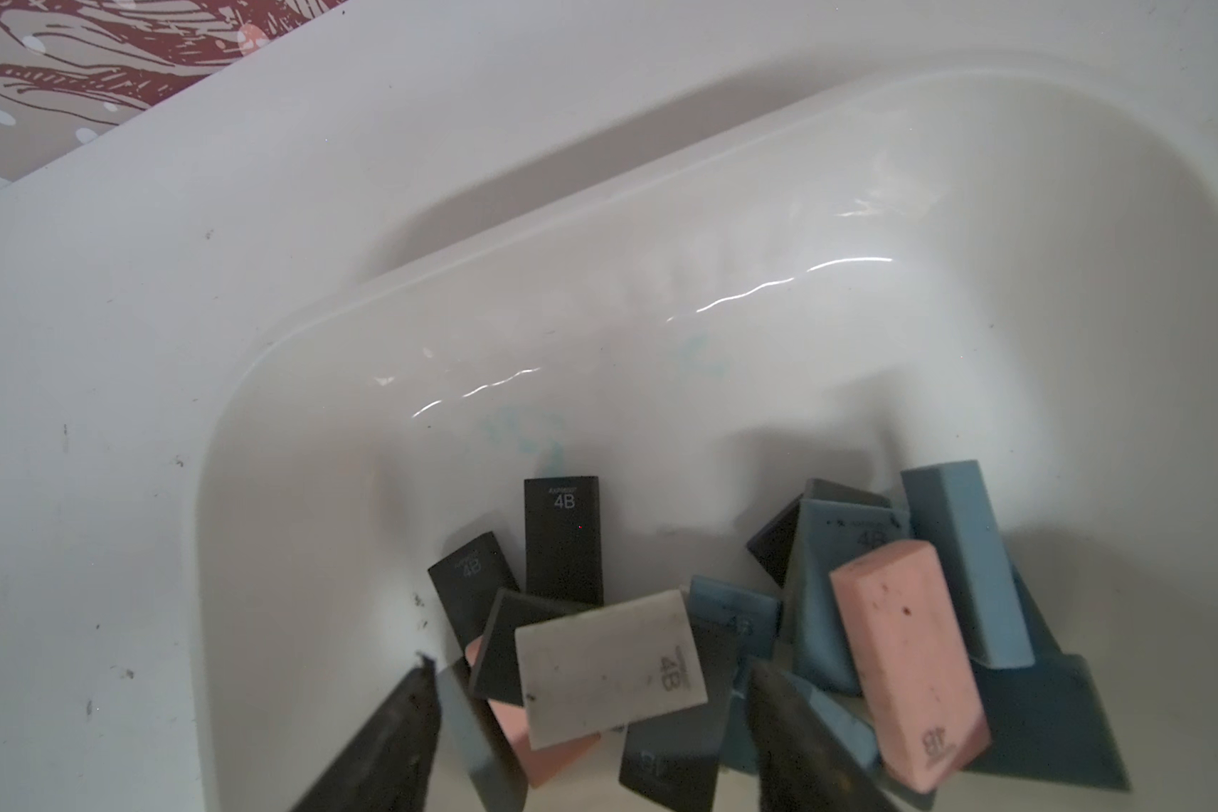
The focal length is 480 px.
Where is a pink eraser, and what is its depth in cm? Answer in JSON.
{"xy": [893, 600], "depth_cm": 10.9}
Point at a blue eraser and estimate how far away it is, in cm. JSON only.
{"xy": [1054, 742], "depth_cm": 10.9}
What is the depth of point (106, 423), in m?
0.23
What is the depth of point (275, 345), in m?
0.13
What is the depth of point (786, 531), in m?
0.15
